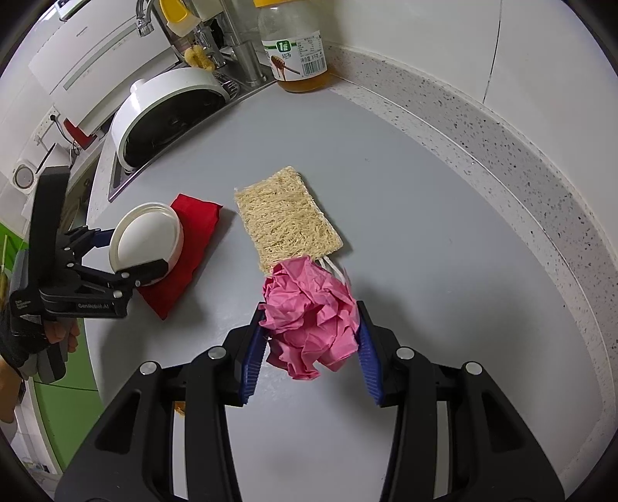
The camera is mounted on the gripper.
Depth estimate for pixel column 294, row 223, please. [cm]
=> 18.4 cm
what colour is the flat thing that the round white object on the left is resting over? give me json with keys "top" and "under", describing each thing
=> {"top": "round white object", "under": "flat red thing"}
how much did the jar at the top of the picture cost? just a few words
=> can't tell from the photo
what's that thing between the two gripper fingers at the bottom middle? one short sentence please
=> it's a crumpled ball of pink paper.
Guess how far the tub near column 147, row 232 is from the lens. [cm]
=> 21.7 cm
